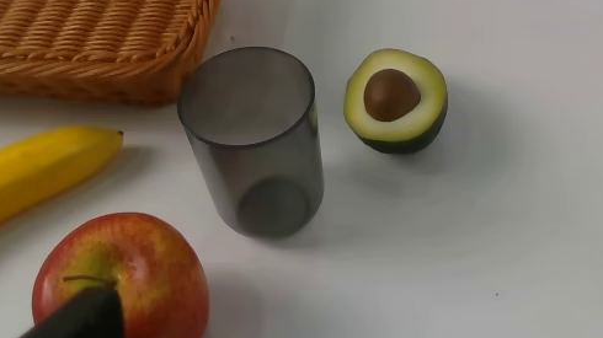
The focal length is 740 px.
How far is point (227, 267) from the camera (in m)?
0.417
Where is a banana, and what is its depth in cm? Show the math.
Position in the image: (35, 169)
Endpoints: (15, 143), (45, 198)
Size in pixels = √((45 - 15)² + (198 - 143)²) = 63 px
Real size ≈ 3.7 cm
Depth = focal length · real size / size in pixels = 740 · 3.7 / 63 = 43.5 cm
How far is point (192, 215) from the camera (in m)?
0.442
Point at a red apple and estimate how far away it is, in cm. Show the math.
Position in the image: (133, 253)
Endpoints: (58, 245), (201, 336)
Size in pixels = √((201 - 58)² + (336 - 245)²) = 169 px
Real size ≈ 8.0 cm
Depth = focal length · real size / size in pixels = 740 · 8.0 / 169 = 35.0 cm
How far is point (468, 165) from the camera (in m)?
0.456
